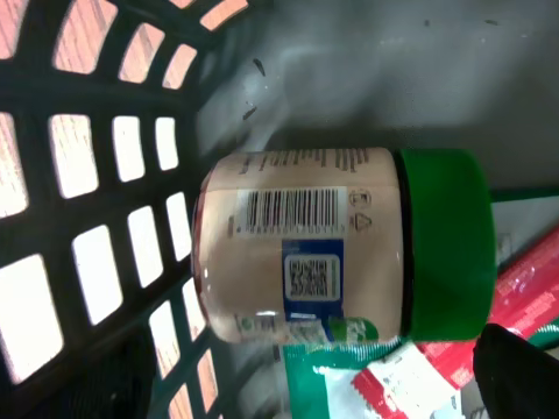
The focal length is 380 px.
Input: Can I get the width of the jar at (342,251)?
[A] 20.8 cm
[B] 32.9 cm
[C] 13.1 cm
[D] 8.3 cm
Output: [D]
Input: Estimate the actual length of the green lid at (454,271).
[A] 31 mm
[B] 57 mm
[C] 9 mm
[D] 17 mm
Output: [B]
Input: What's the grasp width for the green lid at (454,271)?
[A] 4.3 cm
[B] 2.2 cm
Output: [B]
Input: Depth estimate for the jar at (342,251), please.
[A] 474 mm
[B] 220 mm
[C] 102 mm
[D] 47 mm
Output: [C]
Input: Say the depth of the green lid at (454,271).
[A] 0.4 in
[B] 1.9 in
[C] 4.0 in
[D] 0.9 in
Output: [C]
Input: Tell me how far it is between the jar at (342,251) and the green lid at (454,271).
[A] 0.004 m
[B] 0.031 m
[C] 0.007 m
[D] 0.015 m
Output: [B]
